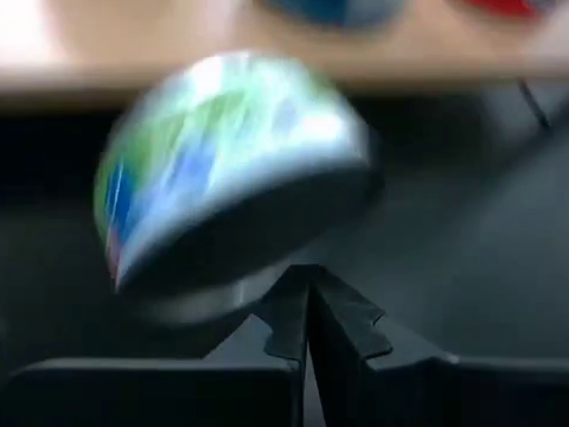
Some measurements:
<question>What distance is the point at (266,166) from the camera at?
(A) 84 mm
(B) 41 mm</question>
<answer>(A) 84 mm</answer>
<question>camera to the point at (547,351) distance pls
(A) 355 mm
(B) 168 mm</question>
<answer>(B) 168 mm</answer>
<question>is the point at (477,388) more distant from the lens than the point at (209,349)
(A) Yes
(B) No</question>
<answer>(B) No</answer>
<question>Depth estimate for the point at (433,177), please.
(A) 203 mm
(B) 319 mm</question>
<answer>(A) 203 mm</answer>
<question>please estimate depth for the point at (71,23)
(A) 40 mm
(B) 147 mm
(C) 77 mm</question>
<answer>(B) 147 mm</answer>
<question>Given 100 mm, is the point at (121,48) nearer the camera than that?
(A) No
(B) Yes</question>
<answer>(A) No</answer>
